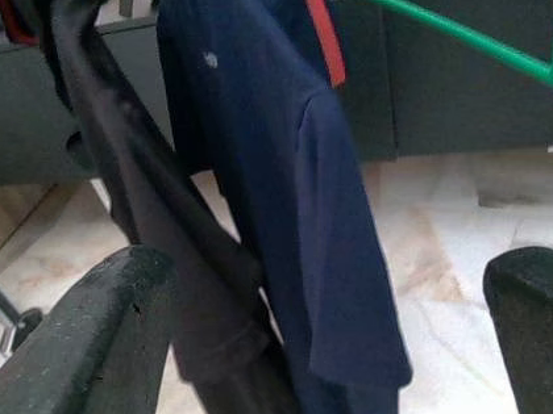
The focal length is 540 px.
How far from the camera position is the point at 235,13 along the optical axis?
12.91 inches

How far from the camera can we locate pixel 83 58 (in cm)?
35.1

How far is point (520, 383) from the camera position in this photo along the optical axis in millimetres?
86

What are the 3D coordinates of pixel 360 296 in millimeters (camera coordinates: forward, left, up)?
(317, -50, -54)

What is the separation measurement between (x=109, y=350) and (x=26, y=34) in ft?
1.502

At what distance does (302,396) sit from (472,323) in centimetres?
46.6

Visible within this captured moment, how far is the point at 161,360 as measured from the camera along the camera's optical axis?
0.302ft

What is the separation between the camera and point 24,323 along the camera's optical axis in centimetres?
80.0

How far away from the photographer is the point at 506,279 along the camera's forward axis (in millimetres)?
91

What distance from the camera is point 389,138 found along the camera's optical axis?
0.979m

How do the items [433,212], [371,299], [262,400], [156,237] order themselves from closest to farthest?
[371,299], [156,237], [262,400], [433,212]

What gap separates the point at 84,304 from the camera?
0.244ft

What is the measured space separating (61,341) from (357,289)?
10.27 inches

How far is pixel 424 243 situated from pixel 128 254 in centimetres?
106.3

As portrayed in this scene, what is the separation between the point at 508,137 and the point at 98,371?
98.3 centimetres

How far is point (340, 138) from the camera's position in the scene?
0.913 feet

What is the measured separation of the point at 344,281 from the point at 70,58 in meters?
0.223

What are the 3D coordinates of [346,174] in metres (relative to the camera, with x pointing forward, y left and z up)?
(0.284, -0.038, 0.017)

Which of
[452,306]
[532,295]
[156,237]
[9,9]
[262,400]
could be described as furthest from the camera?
[452,306]

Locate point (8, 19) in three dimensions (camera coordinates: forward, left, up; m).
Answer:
(0.445, 0.214, 0.150)

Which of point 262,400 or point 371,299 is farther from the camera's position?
point 262,400

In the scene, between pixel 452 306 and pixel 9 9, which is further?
pixel 452 306

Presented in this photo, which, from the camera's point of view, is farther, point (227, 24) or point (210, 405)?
point (210, 405)
